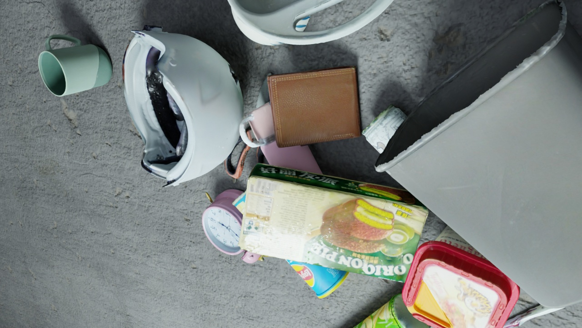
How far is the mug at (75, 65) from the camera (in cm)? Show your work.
Opposite edges: (38, 65), (112, 65)
Actual size across the line of sight ≈ 14.3 cm
Apparent size = 112 - 38 = 74 px
Focal length ≈ 420 px
Distance from the camera = focal length · actual size / apparent size = 420 · 14.3 / 74 = 81.2 cm
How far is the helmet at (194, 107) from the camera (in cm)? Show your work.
Opposite edges: (178, 33), (178, 185)
Actual size across the line of sight ≈ 23.6 cm
Apparent size = 185 - 33 = 152 px
Distance from the camera = focal length · actual size / apparent size = 420 · 23.6 / 152 = 65.2 cm
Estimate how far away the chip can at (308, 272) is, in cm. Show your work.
Opposite edges: (232, 203), (339, 286)
Actual size across the line of sight ≈ 22.1 cm
Apparent size = √((339 - 232)² + (286 - 203)²) = 135 px
Distance from the camera = focal length · actual size / apparent size = 420 · 22.1 / 135 = 68.8 cm
